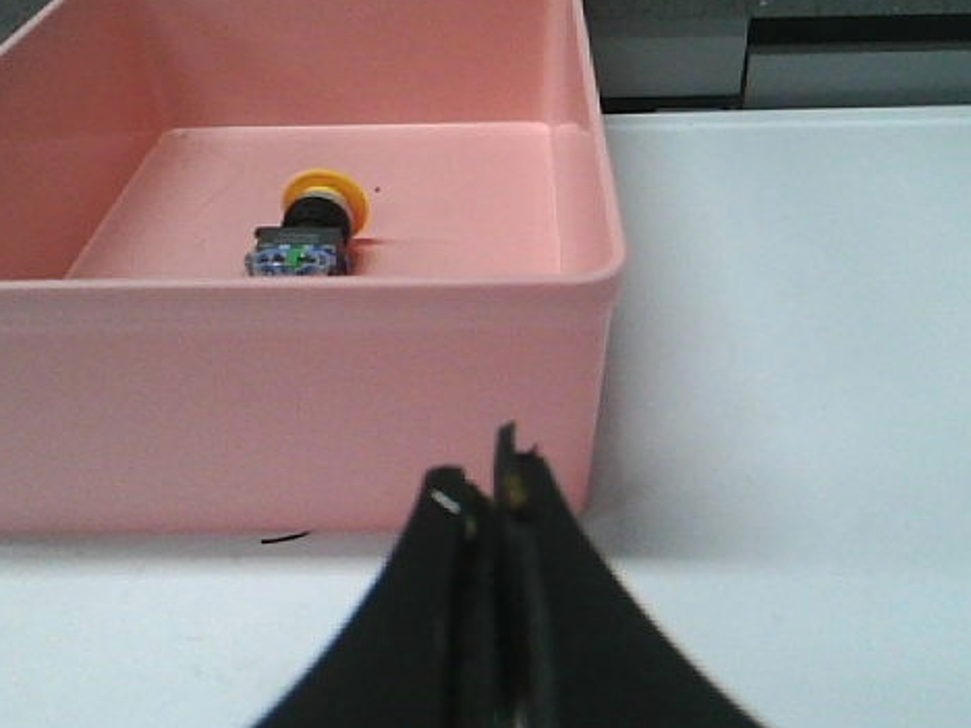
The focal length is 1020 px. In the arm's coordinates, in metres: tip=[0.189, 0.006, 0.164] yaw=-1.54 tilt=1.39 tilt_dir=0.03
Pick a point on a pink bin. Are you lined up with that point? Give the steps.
Pink bin: at (231, 390)
Spot straight below the gripper: below the image
Offset right in the image: about -0.075 m
Offset up in the image: about 0.144 m
Image right, in the arm's axes = (cos(yaw), sin(yaw)) = (cos(-1.54), sin(-1.54)) = (0.031, -1.000)
Image up, in the arm's axes = (-sin(yaw), cos(yaw)) = (1.000, 0.031)
Move = offset right * image right + offset up * image up = -0.075 * (0.031, -1.000) + 0.144 * (1.000, 0.031) = (0.142, 0.079) m
New position = tip + move = (0.189, 0.006) + (0.142, 0.079) = (0.331, 0.085) m
Length of the move = sqrt(0.142^2 + 0.079^2) = 0.162 m
Lined up (within 0.02 m)? 0.162 >= 0.02, so no
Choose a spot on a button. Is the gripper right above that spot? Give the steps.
Button: at (308, 225)
Spot straight below the gripper: below the image
Offset right in the image: about -0.079 m
Offset up in the image: about 0.296 m
Image right, in the arm's axes = (cos(yaw), sin(yaw)) = (cos(-1.54), sin(-1.54)) = (0.031, -1.000)
Image up, in the arm's axes = (-sin(yaw), cos(yaw)) = (1.000, 0.031)
Move = offset right * image right + offset up * image up = -0.079 * (0.031, -1.000) + 0.296 * (1.000, 0.031) = (0.294, 0.088) m
New position = tip + move = (0.189, 0.006) + (0.294, 0.088) = (0.483, 0.094) m
Length of the move = sqrt(0.294^2 + 0.088^2) = 0.307 m
Lined up (within 0.02 m)? 0.307 >= 0.02, so no
